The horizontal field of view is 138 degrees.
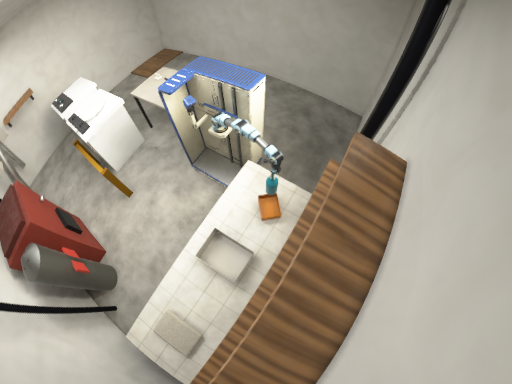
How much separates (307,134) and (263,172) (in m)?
1.33

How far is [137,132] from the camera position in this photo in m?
2.90

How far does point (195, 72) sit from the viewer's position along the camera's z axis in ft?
5.39

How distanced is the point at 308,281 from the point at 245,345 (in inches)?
8.53

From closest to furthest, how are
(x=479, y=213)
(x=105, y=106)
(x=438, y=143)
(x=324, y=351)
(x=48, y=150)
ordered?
(x=479, y=213), (x=324, y=351), (x=438, y=143), (x=105, y=106), (x=48, y=150)

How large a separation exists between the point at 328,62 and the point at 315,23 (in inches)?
27.66

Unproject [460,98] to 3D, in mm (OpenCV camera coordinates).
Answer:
(549, -251, 342)

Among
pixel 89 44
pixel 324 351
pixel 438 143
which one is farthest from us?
pixel 89 44

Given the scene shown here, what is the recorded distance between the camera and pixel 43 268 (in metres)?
1.08

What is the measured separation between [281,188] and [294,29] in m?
2.63

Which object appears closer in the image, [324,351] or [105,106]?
[324,351]

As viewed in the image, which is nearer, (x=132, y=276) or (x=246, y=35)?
(x=132, y=276)

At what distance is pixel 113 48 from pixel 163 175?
11.498 ft

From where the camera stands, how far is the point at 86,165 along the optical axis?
116.80 inches

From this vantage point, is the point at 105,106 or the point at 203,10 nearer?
the point at 105,106

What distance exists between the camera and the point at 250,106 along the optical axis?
169.9 cm

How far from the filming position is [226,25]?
3173 millimetres

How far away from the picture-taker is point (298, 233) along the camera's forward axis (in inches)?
38.74

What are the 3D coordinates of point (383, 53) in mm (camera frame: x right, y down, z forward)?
(1831, -1988, 2216)

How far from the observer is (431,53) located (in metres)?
0.63

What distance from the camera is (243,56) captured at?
3692 millimetres

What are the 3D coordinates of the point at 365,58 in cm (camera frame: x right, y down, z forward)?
(164.3, -200.3, 246.2)

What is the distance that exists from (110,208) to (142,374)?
2287 millimetres
